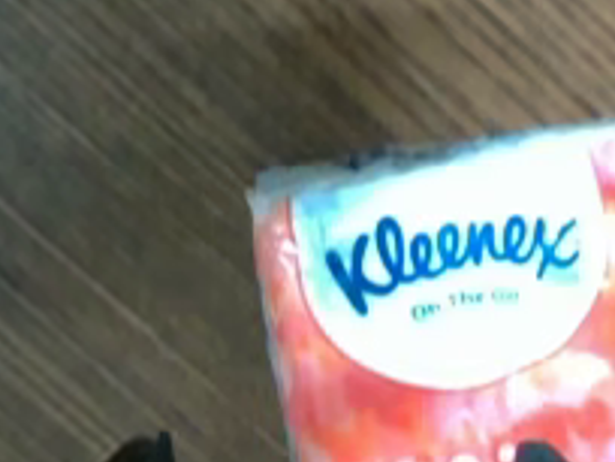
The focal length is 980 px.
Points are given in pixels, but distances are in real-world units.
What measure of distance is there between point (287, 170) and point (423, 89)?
0.90 inches

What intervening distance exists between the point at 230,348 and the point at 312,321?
0.112 ft

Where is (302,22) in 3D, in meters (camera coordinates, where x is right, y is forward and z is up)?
(0.000, 0.139, 0.030)

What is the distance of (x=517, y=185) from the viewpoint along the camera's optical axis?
11.1cm

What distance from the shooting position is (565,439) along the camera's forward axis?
0.376 feet

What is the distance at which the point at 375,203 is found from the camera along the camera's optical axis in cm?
11.2

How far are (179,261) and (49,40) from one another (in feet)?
0.120

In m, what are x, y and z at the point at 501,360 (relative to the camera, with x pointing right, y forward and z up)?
(0.022, 0.113, -0.015)

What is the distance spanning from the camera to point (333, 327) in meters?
0.113

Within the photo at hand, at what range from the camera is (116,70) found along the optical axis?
0.459 feet

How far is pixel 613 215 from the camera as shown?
112 mm

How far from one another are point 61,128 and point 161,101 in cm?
1.5

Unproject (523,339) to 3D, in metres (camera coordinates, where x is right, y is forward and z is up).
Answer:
(0.025, 0.113, -0.012)

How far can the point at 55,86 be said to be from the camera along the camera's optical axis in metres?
0.140

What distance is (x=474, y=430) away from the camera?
0.373 feet

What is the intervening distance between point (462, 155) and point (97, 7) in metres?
0.059

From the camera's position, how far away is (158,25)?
0.139m
